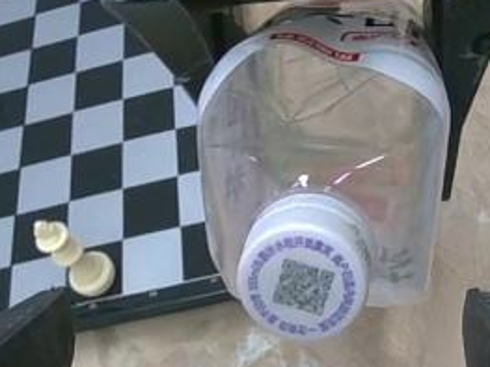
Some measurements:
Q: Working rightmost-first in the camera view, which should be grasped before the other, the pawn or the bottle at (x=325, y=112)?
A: The bottle.
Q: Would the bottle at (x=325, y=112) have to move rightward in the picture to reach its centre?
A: No.
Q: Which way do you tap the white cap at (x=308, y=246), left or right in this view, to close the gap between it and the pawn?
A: Left.
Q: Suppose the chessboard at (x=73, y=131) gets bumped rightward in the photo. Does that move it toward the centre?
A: Yes.
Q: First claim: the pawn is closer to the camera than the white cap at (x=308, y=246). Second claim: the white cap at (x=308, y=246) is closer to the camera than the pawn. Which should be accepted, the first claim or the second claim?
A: The second claim.
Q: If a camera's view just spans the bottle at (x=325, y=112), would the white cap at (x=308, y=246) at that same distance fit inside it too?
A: Yes.
